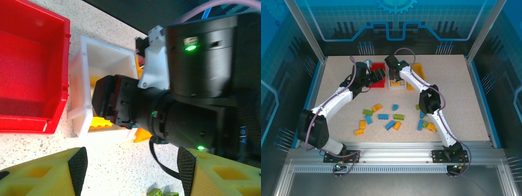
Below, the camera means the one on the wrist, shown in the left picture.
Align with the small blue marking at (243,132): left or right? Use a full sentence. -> In the photo, the small blue marking at (243,132) is found to the right of the gripper.
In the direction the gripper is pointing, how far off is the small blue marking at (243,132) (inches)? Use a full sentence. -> To be level with the small blue marking at (243,132), the gripper must still advance 0.7 inches.
